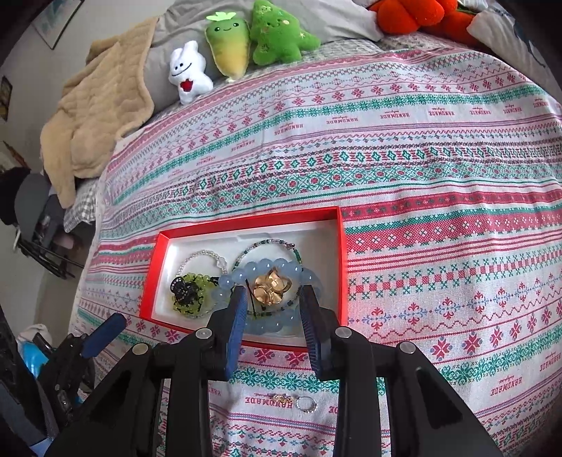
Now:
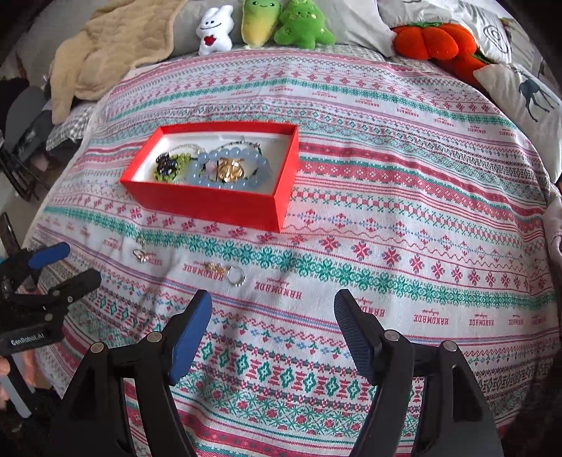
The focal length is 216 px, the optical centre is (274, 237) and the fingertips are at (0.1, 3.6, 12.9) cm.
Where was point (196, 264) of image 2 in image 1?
[259, 396]
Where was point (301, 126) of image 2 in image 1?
[334, 183]
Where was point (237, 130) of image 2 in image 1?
[258, 226]
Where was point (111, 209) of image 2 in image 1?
[144, 331]
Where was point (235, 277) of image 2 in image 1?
[306, 405]
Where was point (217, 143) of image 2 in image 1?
[237, 245]
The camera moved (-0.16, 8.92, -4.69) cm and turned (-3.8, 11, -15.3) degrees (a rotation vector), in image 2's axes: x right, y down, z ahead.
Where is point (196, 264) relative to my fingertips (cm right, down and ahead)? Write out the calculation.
Match in image 1: (259, 396)
Lens distortion: too large to triangulate
Estimated depth ≈ 19.5 cm
Right of the camera ≈ -7.4 cm
Down from the camera ≈ 2.6 cm
From the fingertips = (right, down, depth) − fingertips = (-7.4, 2.6, 19.5) − (0.1, 3.6, 12.9) = (-7.5, -1.0, 6.6) cm
Would the fingertips close on that exact spot? no
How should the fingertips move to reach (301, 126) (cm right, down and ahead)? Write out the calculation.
Match in image 1: (334, 183)
Lens distortion: too large to triangulate
Estimated depth ≈ 25.3 cm
Right of the camera ≈ 3.5 cm
Down from the camera ≈ -14.3 cm
From the fingertips = (right, down, depth) − fingertips = (3.5, -14.3, 25.3) − (0.1, 3.6, 12.9) = (3.4, -17.9, 12.4) cm
Would the fingertips close on that exact spot? no
